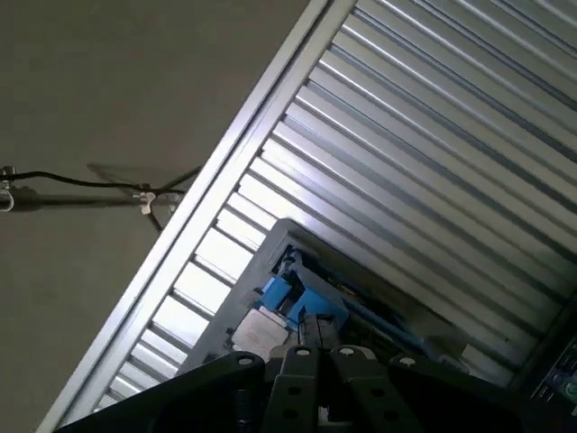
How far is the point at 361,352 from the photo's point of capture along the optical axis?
116 millimetres

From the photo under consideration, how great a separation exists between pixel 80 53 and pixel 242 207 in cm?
103.7

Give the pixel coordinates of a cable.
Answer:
(82, 184)

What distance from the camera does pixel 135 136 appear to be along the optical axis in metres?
1.055

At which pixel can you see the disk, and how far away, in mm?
[290, 306], 188 mm

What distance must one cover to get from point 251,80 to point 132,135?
0.389 meters

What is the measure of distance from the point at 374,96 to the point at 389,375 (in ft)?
0.944

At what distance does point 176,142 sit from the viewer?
1051 mm

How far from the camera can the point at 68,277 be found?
1.127m

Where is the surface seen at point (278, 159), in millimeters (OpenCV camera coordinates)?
(-9, -59, 339)

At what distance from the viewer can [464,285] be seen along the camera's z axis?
33.7 centimetres

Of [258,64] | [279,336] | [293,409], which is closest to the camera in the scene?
[293,409]

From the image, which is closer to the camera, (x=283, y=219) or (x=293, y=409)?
(x=293, y=409)

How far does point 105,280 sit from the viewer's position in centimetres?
112.2

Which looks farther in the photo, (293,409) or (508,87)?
(508,87)

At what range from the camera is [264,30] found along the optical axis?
103.3cm

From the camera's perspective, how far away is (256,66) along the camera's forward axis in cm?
103.7

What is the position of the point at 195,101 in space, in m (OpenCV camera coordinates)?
(-0.273, -0.353, 1.047)

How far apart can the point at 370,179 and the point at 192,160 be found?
0.809 metres
